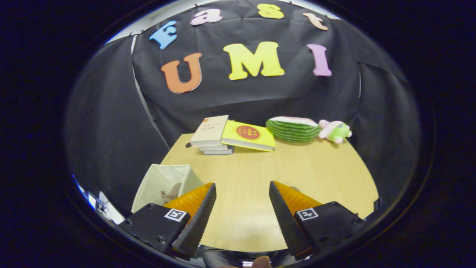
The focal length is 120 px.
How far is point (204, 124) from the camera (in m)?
0.723
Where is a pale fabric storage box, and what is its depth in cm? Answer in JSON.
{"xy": [163, 182], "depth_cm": 38.8}
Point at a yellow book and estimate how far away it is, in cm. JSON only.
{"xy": [248, 136], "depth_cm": 59.9}
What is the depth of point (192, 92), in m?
0.734
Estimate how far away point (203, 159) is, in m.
0.620
